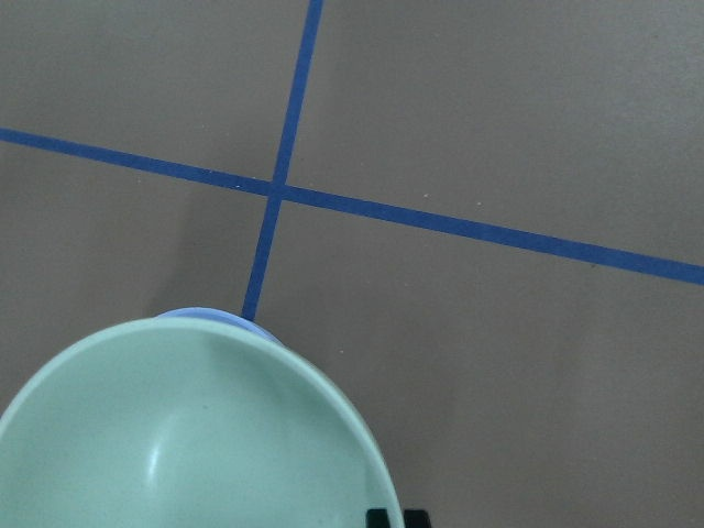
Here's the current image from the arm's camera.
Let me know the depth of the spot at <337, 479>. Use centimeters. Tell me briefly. The spot at <337, 479> is at a depth of 18.3 centimetres.
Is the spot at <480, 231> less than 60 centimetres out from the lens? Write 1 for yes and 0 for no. 1
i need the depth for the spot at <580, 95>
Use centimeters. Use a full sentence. Measured from the camera, the spot at <580, 95> is 29.8 centimetres away.
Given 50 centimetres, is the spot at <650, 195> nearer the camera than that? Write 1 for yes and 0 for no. 1
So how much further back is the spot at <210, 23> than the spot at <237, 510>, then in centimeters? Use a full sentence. Compared with the spot at <237, 510>, the spot at <210, 23> is farther from the lens by 17.8 centimetres.
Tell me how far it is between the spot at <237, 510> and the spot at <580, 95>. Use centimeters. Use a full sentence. The distance separating the spot at <237, 510> and the spot at <580, 95> is roughly 28.2 centimetres.
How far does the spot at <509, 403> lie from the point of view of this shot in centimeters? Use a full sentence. The range from the camera to the spot at <509, 403> is 29.7 centimetres.
